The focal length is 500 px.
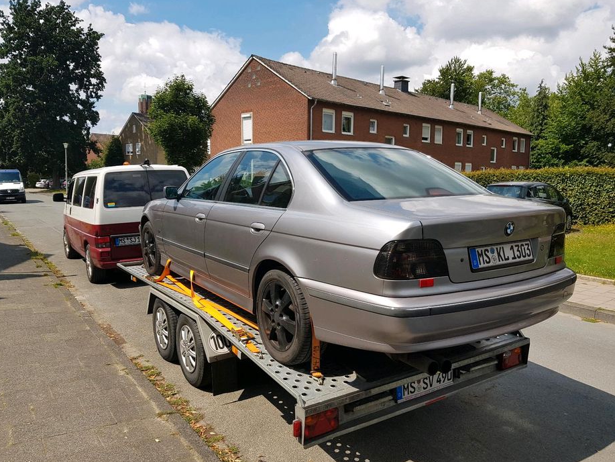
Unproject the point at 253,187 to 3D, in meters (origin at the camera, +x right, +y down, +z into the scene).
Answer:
(-0.42, -0.34, 3.87)

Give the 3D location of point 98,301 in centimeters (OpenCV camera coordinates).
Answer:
(-314, 106, 751)

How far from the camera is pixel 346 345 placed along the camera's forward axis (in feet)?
9.08

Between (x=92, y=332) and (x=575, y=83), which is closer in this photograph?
(x=92, y=332)

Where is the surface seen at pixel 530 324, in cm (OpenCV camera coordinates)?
(136, 57, 306)

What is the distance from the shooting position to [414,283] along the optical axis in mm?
2588

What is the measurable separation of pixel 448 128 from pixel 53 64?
37379 millimetres

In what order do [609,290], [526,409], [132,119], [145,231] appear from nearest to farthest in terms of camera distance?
[526,409] < [145,231] < [609,290] < [132,119]

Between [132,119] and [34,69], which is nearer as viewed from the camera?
[34,69]

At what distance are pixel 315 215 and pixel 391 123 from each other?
37991mm

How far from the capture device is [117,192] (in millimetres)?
7976

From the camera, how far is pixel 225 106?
40938 mm

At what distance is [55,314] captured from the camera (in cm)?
650

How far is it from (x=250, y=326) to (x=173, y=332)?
1.27 m

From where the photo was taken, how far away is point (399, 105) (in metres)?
41.9

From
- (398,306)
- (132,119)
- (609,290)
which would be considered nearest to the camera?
(398,306)

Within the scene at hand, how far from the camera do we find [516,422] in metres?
3.73

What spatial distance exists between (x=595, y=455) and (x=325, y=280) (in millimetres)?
2208

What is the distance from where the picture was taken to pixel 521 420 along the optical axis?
12.4 ft

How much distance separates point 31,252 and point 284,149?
1030cm

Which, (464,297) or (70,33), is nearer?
(464,297)

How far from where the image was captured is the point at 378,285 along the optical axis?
2.58 m

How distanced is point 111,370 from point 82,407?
2.58 feet
